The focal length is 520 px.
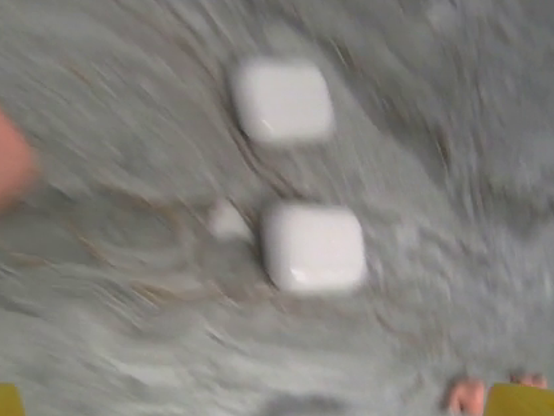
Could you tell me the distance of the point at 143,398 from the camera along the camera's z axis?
204 mm

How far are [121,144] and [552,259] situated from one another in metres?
0.374

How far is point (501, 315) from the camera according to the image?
37.7 centimetres

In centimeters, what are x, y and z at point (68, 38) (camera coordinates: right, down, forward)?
(-9.1, -7.4, 22.3)

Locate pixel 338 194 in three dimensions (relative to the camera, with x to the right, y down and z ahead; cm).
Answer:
(3.5, -0.8, 30.4)

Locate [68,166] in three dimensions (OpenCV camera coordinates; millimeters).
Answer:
(-85, -17, 209)

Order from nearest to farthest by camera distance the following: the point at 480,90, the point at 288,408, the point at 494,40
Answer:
the point at 288,408
the point at 480,90
the point at 494,40

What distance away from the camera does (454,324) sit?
1.117ft

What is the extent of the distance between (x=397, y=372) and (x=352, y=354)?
0.037m

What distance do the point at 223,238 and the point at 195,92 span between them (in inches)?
2.90

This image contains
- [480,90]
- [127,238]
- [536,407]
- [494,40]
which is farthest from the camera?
[494,40]

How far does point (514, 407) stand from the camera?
8.3 centimetres

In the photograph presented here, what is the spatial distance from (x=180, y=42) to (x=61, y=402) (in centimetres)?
17.4

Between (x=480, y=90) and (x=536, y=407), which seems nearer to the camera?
(x=536, y=407)

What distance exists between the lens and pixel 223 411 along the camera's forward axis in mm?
225

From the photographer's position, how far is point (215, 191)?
25.1 cm

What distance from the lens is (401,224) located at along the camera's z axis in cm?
33.3

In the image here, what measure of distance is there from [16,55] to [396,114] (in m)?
0.240

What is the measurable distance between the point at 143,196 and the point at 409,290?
0.581 feet

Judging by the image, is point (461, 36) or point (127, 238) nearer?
point (127, 238)

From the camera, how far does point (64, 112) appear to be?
0.214 metres

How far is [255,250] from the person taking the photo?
0.257 metres

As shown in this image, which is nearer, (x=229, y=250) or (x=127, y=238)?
(x=127, y=238)
